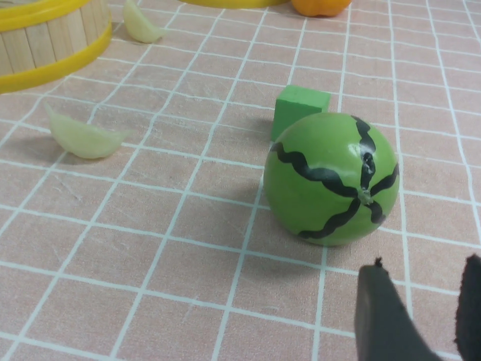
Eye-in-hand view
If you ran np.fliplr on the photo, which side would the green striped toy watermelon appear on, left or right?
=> left
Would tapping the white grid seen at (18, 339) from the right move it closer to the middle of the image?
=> no
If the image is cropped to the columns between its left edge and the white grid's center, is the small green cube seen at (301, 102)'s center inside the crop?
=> no
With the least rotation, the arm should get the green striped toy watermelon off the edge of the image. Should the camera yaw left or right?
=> left
